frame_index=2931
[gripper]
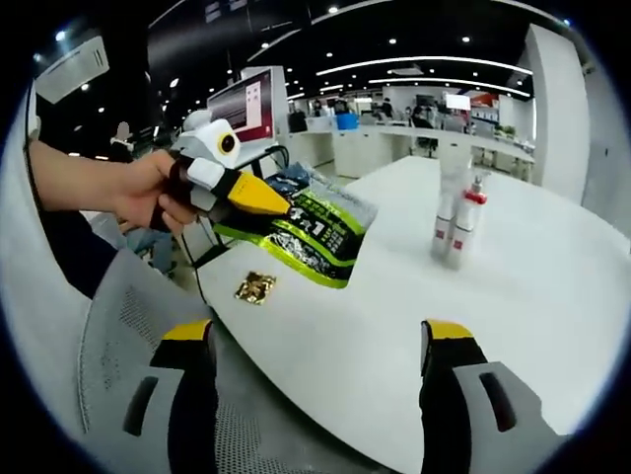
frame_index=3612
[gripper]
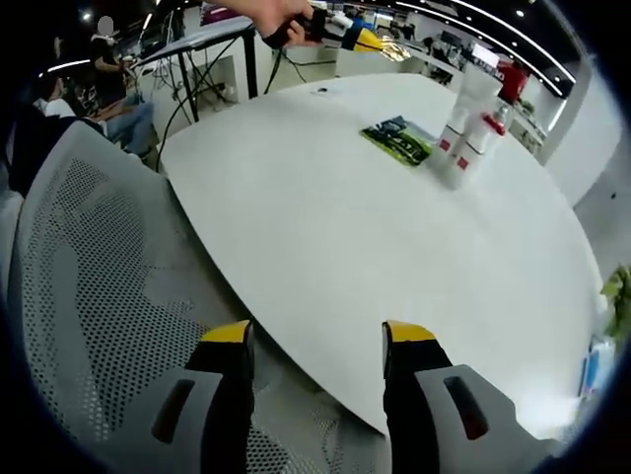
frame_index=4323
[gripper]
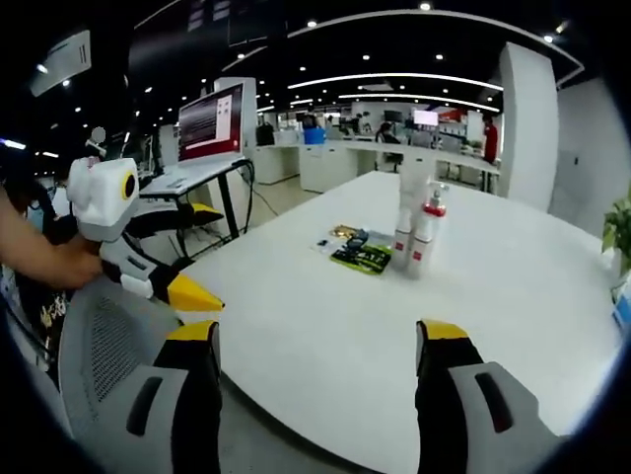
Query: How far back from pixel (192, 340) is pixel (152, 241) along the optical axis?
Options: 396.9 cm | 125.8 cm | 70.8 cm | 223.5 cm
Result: 125.8 cm
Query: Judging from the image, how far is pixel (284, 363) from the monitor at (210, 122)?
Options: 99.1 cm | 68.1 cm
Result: 68.1 cm
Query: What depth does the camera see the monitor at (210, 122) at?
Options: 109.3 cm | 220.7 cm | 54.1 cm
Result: 54.1 cm
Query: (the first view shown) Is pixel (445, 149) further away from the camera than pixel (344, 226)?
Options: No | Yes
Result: Yes
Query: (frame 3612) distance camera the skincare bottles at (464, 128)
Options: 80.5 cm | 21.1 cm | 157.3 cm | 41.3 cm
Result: 21.1 cm
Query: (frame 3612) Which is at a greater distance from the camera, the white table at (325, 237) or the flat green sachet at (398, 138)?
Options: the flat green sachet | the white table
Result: the flat green sachet
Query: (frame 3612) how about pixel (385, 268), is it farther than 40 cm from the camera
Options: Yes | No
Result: No
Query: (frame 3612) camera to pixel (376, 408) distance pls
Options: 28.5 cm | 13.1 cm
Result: 13.1 cm
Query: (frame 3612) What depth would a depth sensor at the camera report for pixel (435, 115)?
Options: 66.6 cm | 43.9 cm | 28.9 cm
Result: 43.9 cm
